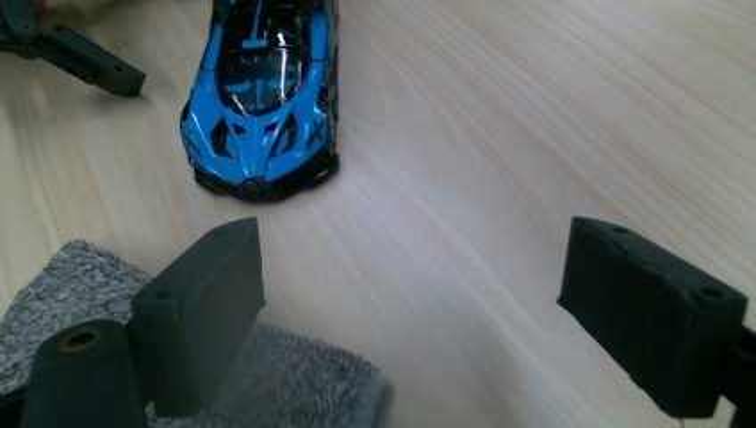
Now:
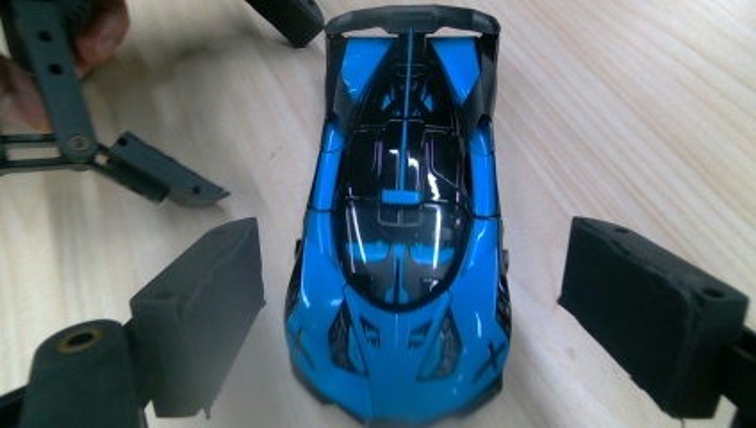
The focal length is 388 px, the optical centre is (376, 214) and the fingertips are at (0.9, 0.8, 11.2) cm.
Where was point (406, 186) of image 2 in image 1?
[258, 36]
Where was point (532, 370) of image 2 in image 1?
[363, 160]
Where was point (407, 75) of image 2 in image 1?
out of view
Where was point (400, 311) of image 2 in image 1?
[258, 114]
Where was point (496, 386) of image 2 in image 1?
[330, 161]
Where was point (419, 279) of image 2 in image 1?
[272, 96]
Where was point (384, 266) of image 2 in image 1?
[248, 92]
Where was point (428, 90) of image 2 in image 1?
out of view
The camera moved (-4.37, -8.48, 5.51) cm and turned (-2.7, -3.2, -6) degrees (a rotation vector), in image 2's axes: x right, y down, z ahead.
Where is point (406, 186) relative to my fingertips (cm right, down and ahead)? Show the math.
Match in image 1: (258, 36)
Lens distortion: small
Without the rotation = (258, 36) rotated by (2.7, 3.2, 6) degrees = (299, 6)
Shift in y = 6 - 186 = -180 px
Pixels from centre = 6 - 214 = -208 px
Depth = (focal length · move down - pixels from centre · move ahead) / shift = (388 · (-8.48) - (-208) · 5.51) / (-180) = (-3290.24 - (-1146.08)) / (-180) = -2144.16 / (-180) = 11.9 cm
Right of the camera = (x - centre x) · depth / focal length = (406 - 376) · 11.9 / 388 = 0.9 cm
Down from the camera = (y - centre y) · depth / focal length = (186 - 214) · 11.9 / 388 = -0.9 cm
Offset = (right, down, depth) - fingertips = (0.9, -0.9, 11.9) - (0.9, 0.8, 11.2) = (0.0, -1.7, 0.7) cm
Between the fingers? maybe
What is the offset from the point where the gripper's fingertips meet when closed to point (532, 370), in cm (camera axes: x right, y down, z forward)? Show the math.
Match in image 1: (363, 160)
Lens distortion: small
Without the rotation = (363, 160) rotated by (2.7, 3.2, 6) degrees = (391, 141)
Shift in y = 141 - 370 = -229 px
Pixels from centre = 141 - 214 = -73 px
Depth = (focal length · move down - pixels from centre · move ahead) / shift = (388 · (-8.48) - (-73) · 5.51) / (-229) = (-3290.24 - (-402.23)) / (-229) = -2888.01 / (-229) = 12.6 cm
Right of the camera = (x - centre x) · depth / focal length = (532 - 376) · 12.6 / 388 = 5.1 cm
Down from the camera = (y - centre y) · depth / focal length = (370 - 214) · 12.6 / 388 = 5.1 cm
Offset = (right, down, depth) - fingertips = (5.1, 5.1, 12.6) - (0.9, 0.8, 11.2) = (4.2, 4.3, 1.4) cm
Between the fingers? no
